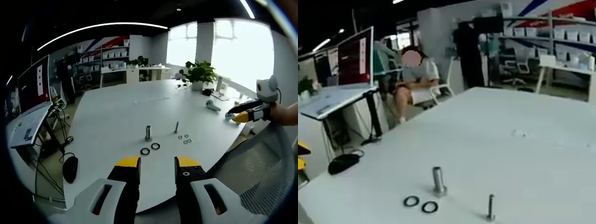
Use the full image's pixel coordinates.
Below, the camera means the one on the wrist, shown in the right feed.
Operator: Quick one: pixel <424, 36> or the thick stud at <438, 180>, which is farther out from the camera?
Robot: pixel <424, 36>
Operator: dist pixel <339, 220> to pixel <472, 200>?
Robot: 28.8 cm
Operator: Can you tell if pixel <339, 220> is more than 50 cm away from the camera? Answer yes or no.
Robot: no
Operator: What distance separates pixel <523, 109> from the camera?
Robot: 84.0 cm
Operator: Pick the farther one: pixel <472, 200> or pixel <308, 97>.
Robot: pixel <308, 97>
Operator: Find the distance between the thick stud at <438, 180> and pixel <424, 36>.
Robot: 576.8 cm
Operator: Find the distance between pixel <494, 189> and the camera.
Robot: 38.8 cm
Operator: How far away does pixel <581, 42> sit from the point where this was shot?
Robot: 392.1 cm
